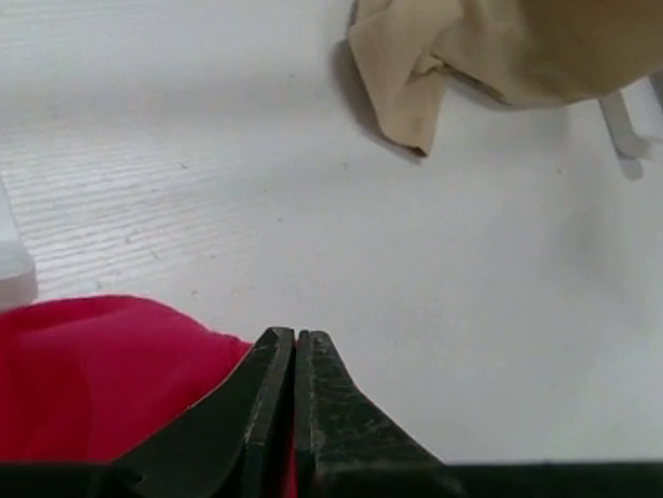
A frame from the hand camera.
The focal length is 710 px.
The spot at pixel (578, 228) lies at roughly 51.7 cm from the camera.
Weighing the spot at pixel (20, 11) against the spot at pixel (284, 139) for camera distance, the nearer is the spot at pixel (20, 11).
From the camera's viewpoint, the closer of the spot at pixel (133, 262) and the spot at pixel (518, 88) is the spot at pixel (133, 262).
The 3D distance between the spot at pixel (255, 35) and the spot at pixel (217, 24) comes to 2.3 cm.
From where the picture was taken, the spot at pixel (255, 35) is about 40.2 cm away.
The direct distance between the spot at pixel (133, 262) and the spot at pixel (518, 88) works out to 31.3 cm.
